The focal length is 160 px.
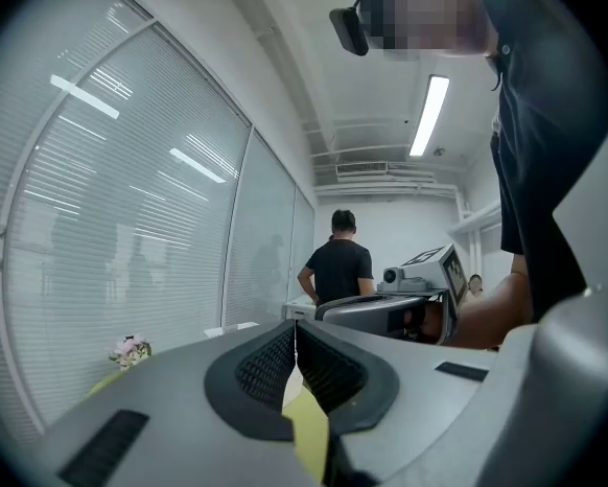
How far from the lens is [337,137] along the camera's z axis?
8.305ft

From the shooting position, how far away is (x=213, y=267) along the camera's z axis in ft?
2.952

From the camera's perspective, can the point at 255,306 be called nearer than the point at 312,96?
Yes

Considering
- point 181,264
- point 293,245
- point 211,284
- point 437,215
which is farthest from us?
point 437,215

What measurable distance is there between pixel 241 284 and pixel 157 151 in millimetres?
1012

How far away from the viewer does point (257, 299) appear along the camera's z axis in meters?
1.330

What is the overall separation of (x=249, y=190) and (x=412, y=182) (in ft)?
9.359

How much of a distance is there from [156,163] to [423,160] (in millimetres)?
3761

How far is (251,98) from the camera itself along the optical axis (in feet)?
3.660

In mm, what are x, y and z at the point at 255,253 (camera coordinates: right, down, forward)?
(-417, 86, 1317)

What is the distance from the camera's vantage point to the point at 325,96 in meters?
1.699

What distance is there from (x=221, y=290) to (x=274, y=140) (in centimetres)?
159.6

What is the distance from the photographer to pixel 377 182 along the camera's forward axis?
2703mm

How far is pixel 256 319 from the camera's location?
4.285 ft

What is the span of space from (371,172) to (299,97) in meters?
1.723

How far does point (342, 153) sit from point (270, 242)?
8.215 feet

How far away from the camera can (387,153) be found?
8.770 feet

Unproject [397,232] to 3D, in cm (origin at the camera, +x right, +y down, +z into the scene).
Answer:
(186.6, -21.7, 292.1)

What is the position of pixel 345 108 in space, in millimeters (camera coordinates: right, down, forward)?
(646, -2027, 1916)

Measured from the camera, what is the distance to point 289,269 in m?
2.023

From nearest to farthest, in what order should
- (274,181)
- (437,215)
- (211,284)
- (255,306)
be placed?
(211,284) → (255,306) → (274,181) → (437,215)

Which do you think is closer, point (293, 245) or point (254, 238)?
point (254, 238)

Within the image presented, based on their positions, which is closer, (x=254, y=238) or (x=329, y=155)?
(x=254, y=238)
